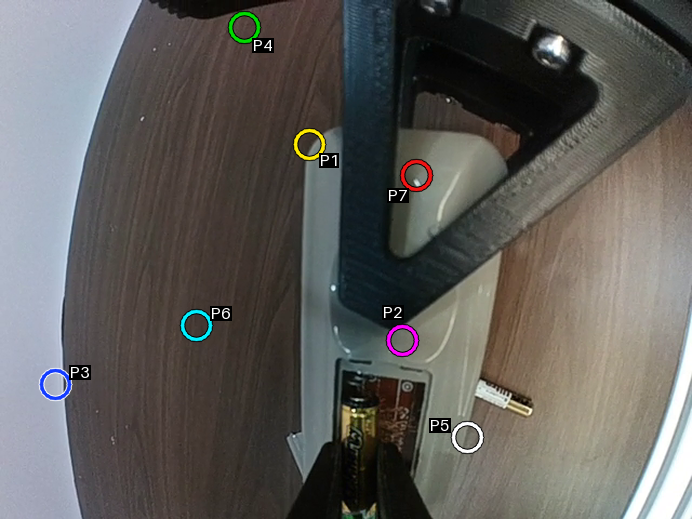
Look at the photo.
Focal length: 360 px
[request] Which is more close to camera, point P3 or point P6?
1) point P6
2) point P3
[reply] 1) point P6
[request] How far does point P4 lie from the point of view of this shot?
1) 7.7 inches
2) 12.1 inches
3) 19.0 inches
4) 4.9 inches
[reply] 2) 12.1 inches
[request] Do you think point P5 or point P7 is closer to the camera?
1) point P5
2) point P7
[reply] 2) point P7
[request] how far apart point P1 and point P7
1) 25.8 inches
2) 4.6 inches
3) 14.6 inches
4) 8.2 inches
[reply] 4) 8.2 inches
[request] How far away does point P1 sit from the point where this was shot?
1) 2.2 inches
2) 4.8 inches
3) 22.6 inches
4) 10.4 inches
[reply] 4) 10.4 inches
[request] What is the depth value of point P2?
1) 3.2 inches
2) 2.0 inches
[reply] 1) 3.2 inches
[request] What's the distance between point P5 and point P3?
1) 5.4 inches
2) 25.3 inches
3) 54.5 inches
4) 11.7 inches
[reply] 2) 25.3 inches
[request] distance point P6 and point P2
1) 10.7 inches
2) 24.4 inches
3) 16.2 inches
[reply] 1) 10.7 inches
